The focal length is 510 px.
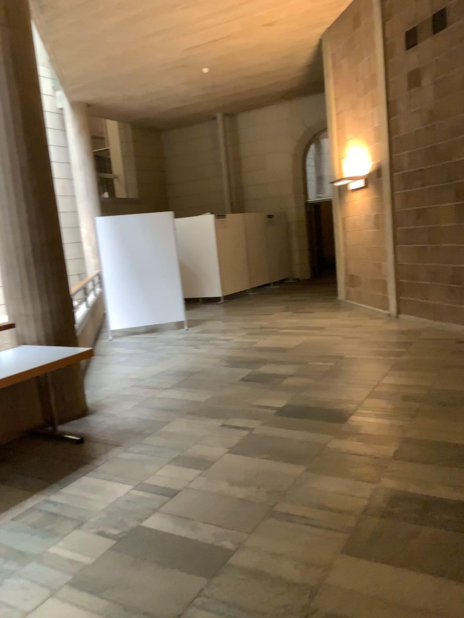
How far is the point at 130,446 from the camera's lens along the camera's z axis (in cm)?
378

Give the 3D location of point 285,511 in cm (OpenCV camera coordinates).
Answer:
(28, 109, 274)

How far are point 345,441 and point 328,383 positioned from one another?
127 cm

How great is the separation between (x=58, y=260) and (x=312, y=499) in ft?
9.44

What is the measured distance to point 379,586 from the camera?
2.12 meters

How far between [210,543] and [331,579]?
62 centimetres

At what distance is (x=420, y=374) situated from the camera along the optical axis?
468 cm

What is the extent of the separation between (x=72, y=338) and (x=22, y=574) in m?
2.38

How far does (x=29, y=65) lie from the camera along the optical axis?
4.16 metres

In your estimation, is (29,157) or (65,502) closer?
(65,502)

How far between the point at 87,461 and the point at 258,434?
4.06ft

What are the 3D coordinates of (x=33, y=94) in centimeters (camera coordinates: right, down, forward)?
(-164, -175, 422)

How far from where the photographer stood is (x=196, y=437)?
3.85 meters

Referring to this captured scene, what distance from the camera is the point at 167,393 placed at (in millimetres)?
4879

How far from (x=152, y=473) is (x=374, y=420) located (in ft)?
5.51

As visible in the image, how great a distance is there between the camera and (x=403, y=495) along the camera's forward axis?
9.16ft

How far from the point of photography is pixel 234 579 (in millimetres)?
2242

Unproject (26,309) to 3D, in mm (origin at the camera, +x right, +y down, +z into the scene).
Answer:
(-1725, 15, 4293)

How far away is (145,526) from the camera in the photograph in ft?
8.90
